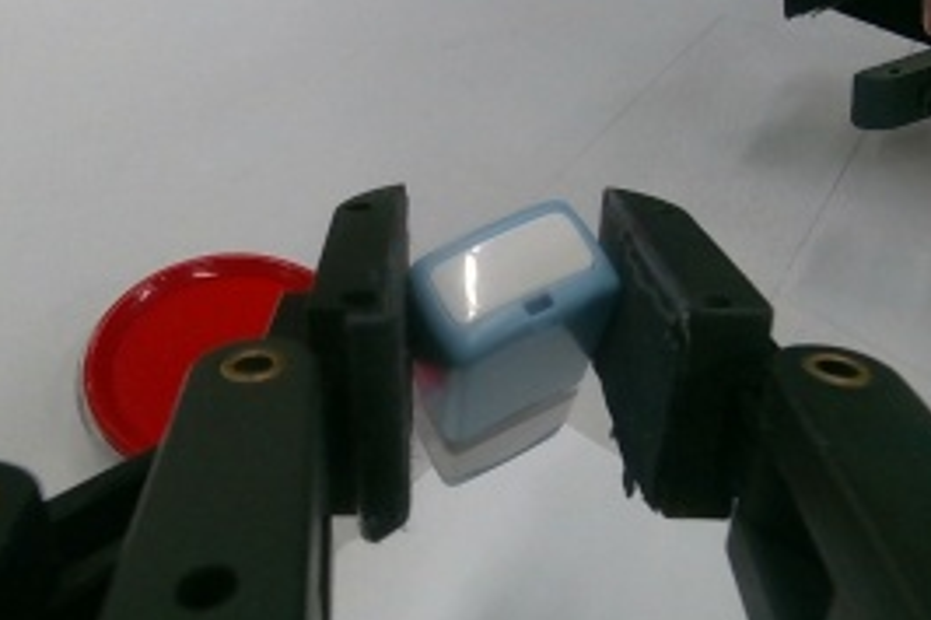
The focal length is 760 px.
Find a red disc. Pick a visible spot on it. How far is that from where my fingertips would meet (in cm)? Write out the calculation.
Where the fingertips would meet: pixel (485, 293), depth ≈ 10.8 cm
Red disc: pixel (201, 306), depth ≈ 21.7 cm
Ahead = object depth - fingertip depth = 21.7 - 10.8 = 10.9 cm
Right of the fingertips ≈ -7.6 cm
Down from the fingertips ≈ -0.1 cm
Total distance = √(ahead² + right² + down²) = √(10.9² + (-7.6)² + (-0.1)²) = 13.3 cm
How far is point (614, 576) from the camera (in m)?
0.20
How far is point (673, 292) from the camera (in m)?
0.09
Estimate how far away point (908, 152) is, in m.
0.35
